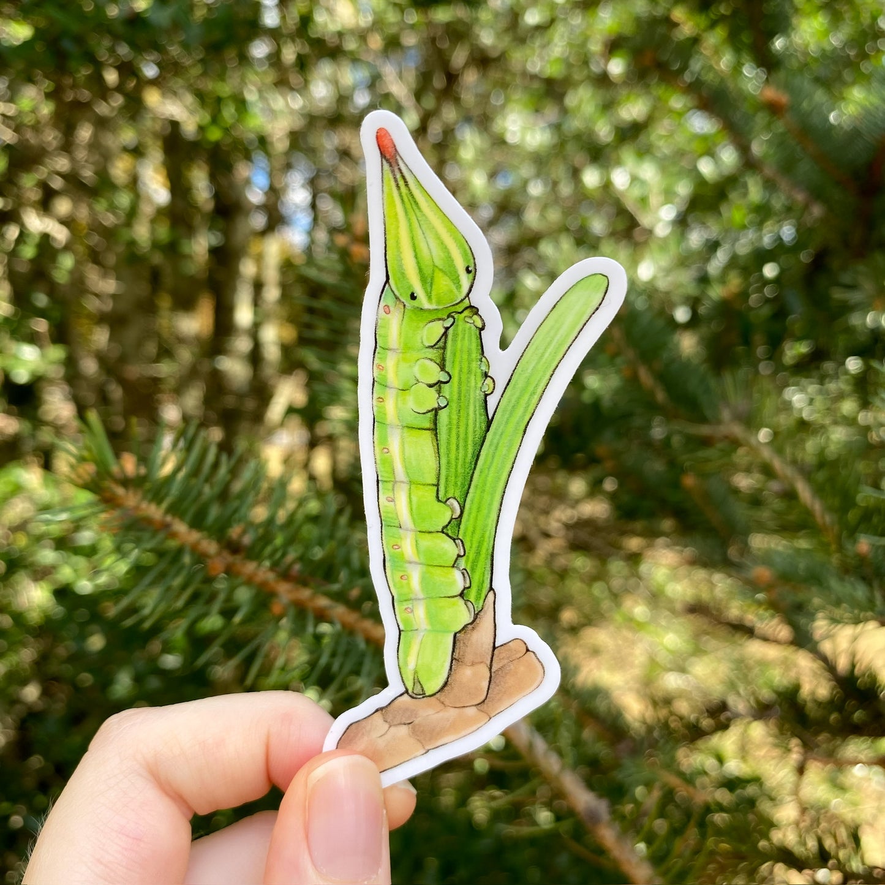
**Question:** Find the distance between the caterpillar sticker @ (453, 461) and the camera. I need it in centimetres. Tell me briefly.
**Answer:** The camera is 15.9 cm from the caterpillar sticker @ (453, 461).

**Question:** Give the depth of the point at (572, 338) relative to the camera. I need it in centimetres. Tell me briefly.
**Answer:** That's 16.0 cm.

**Question:** Find the depth of the point at (448, 568). I need it in centimetres. Tell me briefly.
**Answer:** About 16.1 cm from the camera.

**Question:** Need depth of the point at (719, 427) from the camera. I need it in centimetres. Tell me briefly.
**Answer:** I'd estimate 20.6 cm.

**Question:** Distance of the point at (424, 425) from the lens (centimetres)? Tell me briefly.
**Answer:** It's about 15.8 cm away.

**Question:** Report the point-to-point distance between the caterpillar sticker @ (453, 461) and the point at (448, 568). I need it in centimetres. Tell me briefly.
**Answer:** Close to 1.7 cm.

**Question:** In three-dimensional space, how far apart are the point at (719, 427) and the point at (424, 425) (centimetres)? Tell me briefly.
**Answer:** About 7.7 cm apart.

